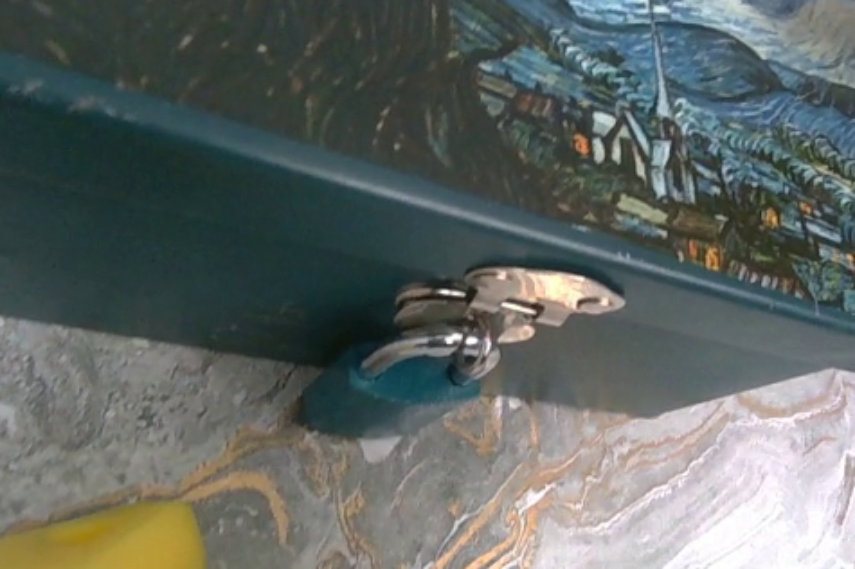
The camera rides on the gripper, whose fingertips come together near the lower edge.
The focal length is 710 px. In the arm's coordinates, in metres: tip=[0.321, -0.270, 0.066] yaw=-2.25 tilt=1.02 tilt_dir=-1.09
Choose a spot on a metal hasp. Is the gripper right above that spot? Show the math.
Metal hasp: at (463, 321)
Going straight down, the gripper lands at: (382, 563)
Offset right in the picture ≈ -0.010 m (as if seen from straight overhead; perspective puts the point's pixel right of the landing spot)
Offset up in the picture ≈ 0.030 m
Picture right, in the arm's axes = (cos(yaw), sin(yaw)) = (cos(-2.25), sin(-2.25)) = (-0.628, -0.778)
Picture up, in the arm's axes = (-sin(yaw), cos(yaw)) = (0.778, -0.628)
Move = offset right · picture right + offset up · picture up = -0.010 · (-0.628, -0.778) + 0.030 · (0.778, -0.628) = (0.030, -0.011) m
Goal = tip + move = (0.321, -0.270) + (0.030, -0.011) = (0.351, -0.281) m
Distance to move = √(0.030² + (-0.011)²) = 0.032 m
Lined up (within 0.02 m)? 0.032 ≥ 0.02, so no
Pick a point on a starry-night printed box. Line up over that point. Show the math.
Starry-night printed box: at (263, 87)
Going straight down, the gripper lands at: (382, 563)
Offset right in the picture ≈ -0.047 m
Offset up in the picture ≈ 0.037 m
Picture right, in the arm's axes = (cos(yaw), sin(yaw)) = (cos(-2.25), sin(-2.25)) = (-0.628, -0.778)
Picture up, in the arm's axes = (-sin(yaw), cos(yaw)) = (0.778, -0.628)
Move = offset right · picture right + offset up · picture up = -0.047 · (-0.628, -0.778) + 0.037 · (0.778, -0.628) = (0.058, 0.013) m
Goal = tip + move = (0.321, -0.270) + (0.058, 0.013) = (0.379, -0.257) m
Distance to move = √(0.058² + 0.013²) = 0.059 m
Already lined up (within 0.02 m)? 0.059 ≥ 0.02, so no
